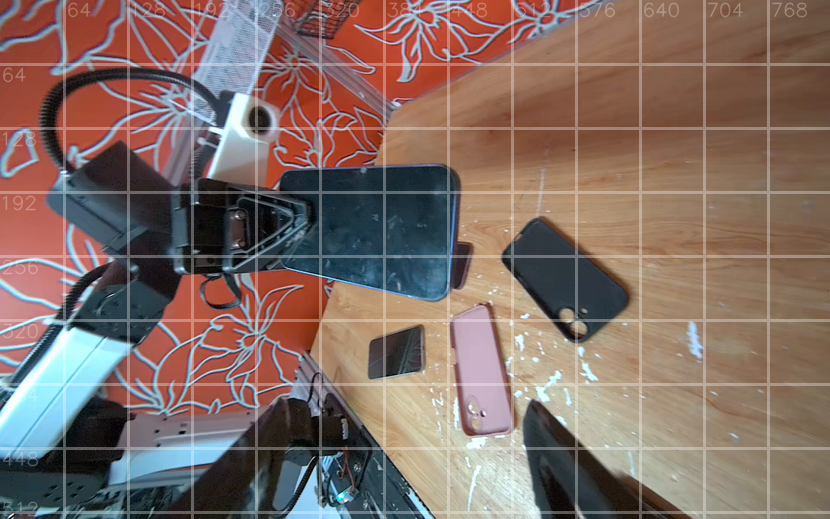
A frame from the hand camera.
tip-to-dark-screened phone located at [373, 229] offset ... Left: 1.8 centimetres / up: 1.7 centimetres / forward: 10.6 centimetres.
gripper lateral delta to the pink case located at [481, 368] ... Right: 10.5 centimetres.
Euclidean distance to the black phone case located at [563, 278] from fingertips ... 31.6 centimetres.
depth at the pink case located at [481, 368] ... 39.2 centimetres.
